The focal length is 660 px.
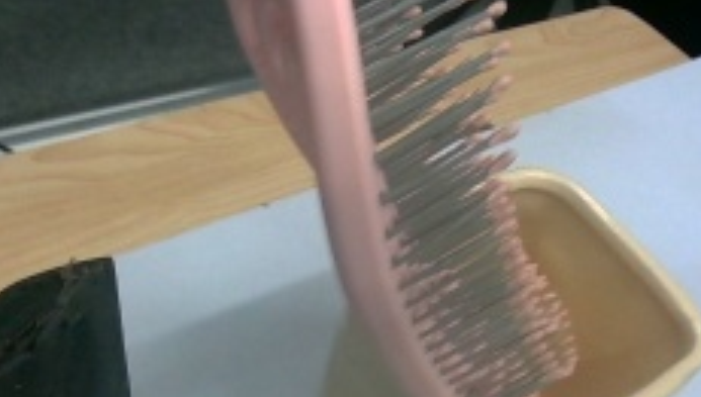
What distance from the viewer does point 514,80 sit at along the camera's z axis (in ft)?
1.521

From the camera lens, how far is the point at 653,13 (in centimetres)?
123.1

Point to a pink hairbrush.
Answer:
(383,201)

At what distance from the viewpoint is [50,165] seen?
13.66 inches

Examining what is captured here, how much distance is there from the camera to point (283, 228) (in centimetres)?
31.8

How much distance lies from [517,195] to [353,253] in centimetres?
13.6

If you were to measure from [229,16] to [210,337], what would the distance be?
4.275 feet

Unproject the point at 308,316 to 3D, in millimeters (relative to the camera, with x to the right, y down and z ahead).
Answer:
(-18, 52, 288)

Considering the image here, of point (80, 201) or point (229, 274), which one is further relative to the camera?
point (80, 201)

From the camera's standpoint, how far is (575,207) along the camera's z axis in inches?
8.16

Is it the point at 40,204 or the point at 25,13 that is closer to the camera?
the point at 40,204

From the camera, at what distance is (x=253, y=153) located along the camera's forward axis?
0.376m

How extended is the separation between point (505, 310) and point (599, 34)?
0.475 metres

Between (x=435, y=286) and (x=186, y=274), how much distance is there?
8.32 inches

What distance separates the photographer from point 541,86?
46.6cm

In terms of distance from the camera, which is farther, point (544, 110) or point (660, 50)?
point (660, 50)

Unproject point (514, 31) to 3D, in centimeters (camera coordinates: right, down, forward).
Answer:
(12.5, -12.6, 50.7)

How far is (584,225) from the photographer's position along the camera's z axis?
0.678 ft
